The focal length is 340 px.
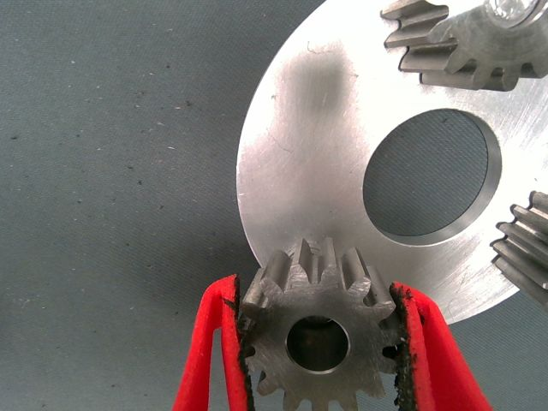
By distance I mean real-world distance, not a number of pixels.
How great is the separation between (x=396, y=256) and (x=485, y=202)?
0.039 m

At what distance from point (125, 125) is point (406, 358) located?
106 mm

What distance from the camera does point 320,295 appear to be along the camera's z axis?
3.09 inches

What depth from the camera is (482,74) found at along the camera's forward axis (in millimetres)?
79

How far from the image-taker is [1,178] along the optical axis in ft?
0.375

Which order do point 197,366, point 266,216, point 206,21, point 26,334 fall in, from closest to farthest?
point 197,366, point 206,21, point 266,216, point 26,334

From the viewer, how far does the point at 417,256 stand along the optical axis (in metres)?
0.131

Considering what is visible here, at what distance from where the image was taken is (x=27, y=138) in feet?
0.360

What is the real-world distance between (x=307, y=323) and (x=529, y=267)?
0.275 feet

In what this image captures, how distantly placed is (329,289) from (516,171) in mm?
91

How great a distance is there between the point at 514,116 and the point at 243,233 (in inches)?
4.03

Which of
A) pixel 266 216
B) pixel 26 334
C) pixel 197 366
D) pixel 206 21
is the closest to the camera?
pixel 197 366

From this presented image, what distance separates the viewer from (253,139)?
10.9 cm

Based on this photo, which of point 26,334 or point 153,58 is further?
point 26,334

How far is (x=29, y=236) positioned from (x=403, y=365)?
0.437 feet

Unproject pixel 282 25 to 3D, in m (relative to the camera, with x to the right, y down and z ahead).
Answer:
(0.001, -0.056, 0.101)

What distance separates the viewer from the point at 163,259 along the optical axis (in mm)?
131

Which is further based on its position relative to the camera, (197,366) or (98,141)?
(98,141)

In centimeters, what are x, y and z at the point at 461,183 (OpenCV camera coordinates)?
(7.0, -1.0, 12.6)

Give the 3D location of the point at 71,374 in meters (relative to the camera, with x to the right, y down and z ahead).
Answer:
(-0.096, 0.076, 0.153)

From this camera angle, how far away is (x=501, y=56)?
0.077m

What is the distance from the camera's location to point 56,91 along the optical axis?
10.5cm

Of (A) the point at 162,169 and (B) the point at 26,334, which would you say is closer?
(A) the point at 162,169
